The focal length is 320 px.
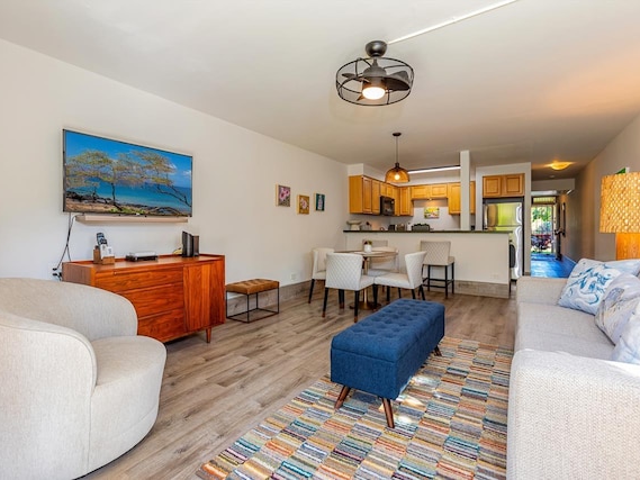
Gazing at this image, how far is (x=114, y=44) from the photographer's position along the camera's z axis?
7.87 feet

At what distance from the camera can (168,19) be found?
2.11 m

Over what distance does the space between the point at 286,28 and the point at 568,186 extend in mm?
9738

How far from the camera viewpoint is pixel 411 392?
223 cm

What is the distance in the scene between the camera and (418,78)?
2939mm

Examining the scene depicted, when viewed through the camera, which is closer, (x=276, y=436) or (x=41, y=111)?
(x=276, y=436)

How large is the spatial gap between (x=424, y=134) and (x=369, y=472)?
14.0 ft

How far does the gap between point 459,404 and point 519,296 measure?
4.44 feet

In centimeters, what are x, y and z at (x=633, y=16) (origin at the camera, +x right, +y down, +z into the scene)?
(202, -144, 210)

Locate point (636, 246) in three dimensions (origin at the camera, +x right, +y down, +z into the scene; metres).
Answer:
(2.85, 0.06, 2.93)

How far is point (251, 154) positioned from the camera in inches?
177

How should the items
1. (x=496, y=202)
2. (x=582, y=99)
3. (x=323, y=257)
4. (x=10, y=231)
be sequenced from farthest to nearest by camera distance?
1. (x=496, y=202)
2. (x=323, y=257)
3. (x=582, y=99)
4. (x=10, y=231)

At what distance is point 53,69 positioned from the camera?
2.61m

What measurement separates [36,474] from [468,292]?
19.0 feet

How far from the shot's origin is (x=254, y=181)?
14.9 feet

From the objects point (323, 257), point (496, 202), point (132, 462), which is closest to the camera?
point (132, 462)

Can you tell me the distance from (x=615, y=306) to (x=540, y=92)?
7.74 feet

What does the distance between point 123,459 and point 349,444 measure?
1.14 metres

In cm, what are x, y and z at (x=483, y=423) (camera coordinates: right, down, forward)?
(95, 107, 189)

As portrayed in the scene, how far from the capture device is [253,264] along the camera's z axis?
4.57 meters

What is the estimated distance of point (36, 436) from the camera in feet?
4.34

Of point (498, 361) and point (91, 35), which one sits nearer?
point (91, 35)
